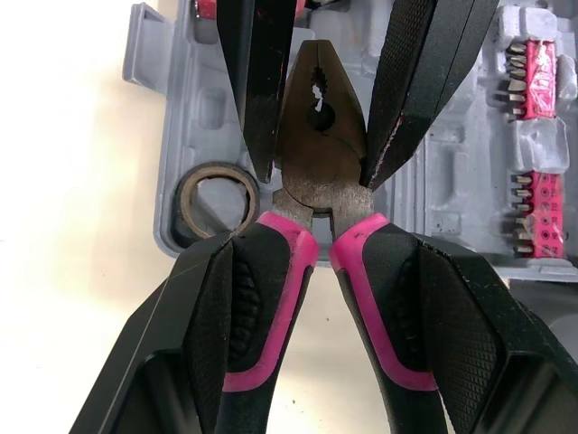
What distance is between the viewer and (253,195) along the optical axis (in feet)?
0.598

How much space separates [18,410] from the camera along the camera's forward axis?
0.169 metres

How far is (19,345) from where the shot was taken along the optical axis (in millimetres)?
173

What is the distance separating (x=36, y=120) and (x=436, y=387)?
8.65 inches

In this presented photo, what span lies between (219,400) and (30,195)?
0.543ft

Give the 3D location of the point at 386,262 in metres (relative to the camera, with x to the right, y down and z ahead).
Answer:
(0.023, 0.011, 0.084)

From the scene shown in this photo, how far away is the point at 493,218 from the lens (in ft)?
0.665

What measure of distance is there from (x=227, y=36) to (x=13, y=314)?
0.599ft

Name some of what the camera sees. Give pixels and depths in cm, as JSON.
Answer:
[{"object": "pliers", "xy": [317, 136], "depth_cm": 9.7}, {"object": "tape roll", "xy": [215, 195], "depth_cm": 18.4}]

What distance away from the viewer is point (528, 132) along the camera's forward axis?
201mm

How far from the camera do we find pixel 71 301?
0.178 metres

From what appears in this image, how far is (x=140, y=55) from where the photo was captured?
0.555ft

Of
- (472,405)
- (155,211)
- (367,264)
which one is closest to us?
(472,405)

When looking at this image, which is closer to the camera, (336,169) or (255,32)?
(255,32)

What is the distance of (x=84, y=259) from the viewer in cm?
18.1

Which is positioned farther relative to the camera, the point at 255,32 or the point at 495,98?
the point at 495,98

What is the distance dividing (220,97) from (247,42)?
128mm

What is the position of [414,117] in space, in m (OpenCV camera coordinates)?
(0.027, -0.021, 0.077)
